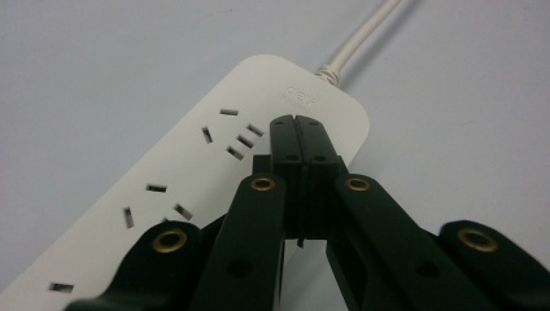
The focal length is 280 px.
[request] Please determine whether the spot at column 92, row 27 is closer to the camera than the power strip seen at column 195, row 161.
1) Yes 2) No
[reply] 2
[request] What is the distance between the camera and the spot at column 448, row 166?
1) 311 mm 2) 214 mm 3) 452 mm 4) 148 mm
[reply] 4
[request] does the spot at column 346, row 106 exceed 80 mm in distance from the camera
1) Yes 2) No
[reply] 1
